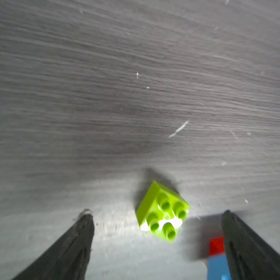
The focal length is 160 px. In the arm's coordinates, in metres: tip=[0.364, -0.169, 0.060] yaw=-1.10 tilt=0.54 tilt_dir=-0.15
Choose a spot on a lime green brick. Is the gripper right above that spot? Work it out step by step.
Lime green brick: pixel (161, 211)
Where the gripper would land: (143, 202)
Error right in the image ≈ 0.012 m
Error up in the image ≈ -0.004 m
Image right, in the arm's axes = (cos(yaw), sin(yaw)) = (cos(-1.10), sin(-1.10)) = (0.454, -0.891)
Image up, in the arm's axes = (-sin(yaw), cos(yaw)) = (0.891, 0.454)
Move = error right × image right + error up × image up = 0.012 × (0.454, -0.891) + (-0.004) × (0.891, 0.454) = (0.002, -0.013) m
New position = tip + move = (0.364, -0.169) + (0.002, -0.013) = (0.366, -0.182) m
Distance to move = √(0.002² + (-0.013)²) = 0.013 m
Lined up (within 0.02 m)? 0.013 < 0.02, so yes
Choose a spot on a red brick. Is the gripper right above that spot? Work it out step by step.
Red brick: pixel (216, 245)
Where the gripper would land: (143, 202)
Error right in the image ≈ 0.076 m
Error up in the image ≈ -0.056 m
Image right, in the arm's axes = (cos(yaw), sin(yaw)) = (cos(-1.10), sin(-1.10)) = (0.454, -0.891)
Image up, in the arm's axes = (-sin(yaw), cos(yaw)) = (0.891, 0.454)
Move = error right × image right + error up × image up = 0.076 × (0.454, -0.891) + (-0.056) × (0.891, 0.454) = (-0.015, -0.093) m
New position = tip + move = (0.364, -0.169) + (-0.015, -0.093) = (0.349, -0.262) m
Distance to move = √((-0.015)² + (-0.093)²) = 0.094 m
Lined up (within 0.02 m)? 0.094 ≥ 0.02, so no
